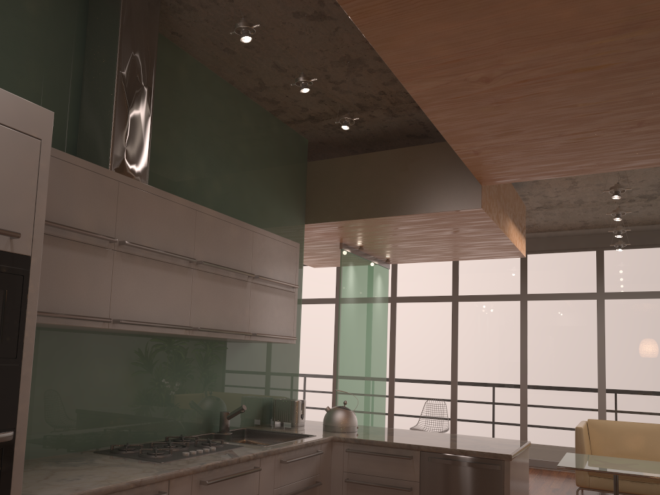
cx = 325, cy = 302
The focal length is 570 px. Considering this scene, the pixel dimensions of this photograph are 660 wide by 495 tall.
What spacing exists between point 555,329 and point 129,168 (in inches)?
269

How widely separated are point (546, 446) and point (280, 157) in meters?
5.78

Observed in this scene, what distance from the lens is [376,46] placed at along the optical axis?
97.9 inches

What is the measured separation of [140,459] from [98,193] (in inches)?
51.2

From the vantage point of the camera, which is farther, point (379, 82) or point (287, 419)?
point (287, 419)

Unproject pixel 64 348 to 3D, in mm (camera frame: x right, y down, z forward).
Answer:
(-1326, 232, 2890)

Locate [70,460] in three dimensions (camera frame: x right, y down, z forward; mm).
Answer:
(-1224, 756, 2726)

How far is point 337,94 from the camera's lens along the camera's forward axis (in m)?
4.25

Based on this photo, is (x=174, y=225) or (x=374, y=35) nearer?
(x=374, y=35)

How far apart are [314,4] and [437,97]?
92cm

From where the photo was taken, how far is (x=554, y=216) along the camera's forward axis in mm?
7436

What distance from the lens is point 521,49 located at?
2.47 m

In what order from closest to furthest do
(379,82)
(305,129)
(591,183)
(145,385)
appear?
1. (145,385)
2. (379,82)
3. (305,129)
4. (591,183)

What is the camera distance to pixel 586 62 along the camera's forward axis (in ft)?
8.40

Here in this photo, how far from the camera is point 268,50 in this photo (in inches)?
145

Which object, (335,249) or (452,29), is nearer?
(452,29)

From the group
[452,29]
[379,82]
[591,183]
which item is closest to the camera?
[452,29]

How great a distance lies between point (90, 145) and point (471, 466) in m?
2.81

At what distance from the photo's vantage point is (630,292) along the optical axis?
7.74 metres

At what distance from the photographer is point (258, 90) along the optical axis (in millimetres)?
4234

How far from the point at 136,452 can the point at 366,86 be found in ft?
9.54

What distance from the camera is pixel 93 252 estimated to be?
102 inches

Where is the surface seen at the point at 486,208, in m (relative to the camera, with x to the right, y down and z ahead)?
(1.27, -0.74, 4.50)
